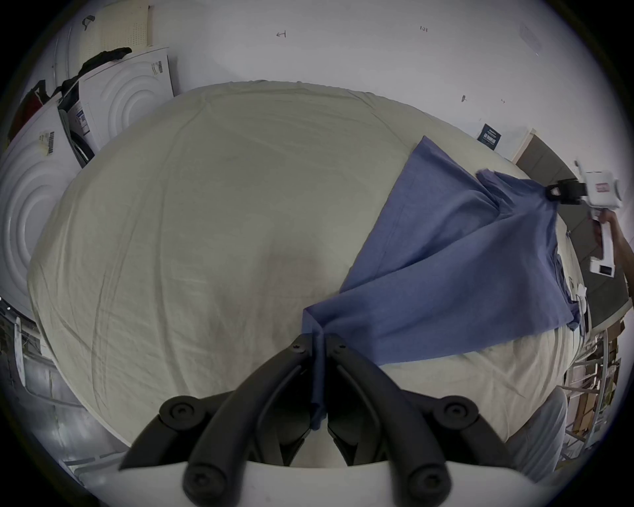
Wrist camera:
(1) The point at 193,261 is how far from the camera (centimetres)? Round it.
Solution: Close to 14 centimetres.
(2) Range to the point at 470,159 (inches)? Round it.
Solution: About 15 inches from the camera.
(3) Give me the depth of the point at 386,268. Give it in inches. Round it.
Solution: It's about 6 inches away.
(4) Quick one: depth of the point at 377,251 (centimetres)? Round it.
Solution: About 17 centimetres.
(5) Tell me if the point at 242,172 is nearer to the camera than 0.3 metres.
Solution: yep
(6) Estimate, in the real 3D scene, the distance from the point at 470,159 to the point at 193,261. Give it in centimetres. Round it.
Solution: Best guess: 65 centimetres.
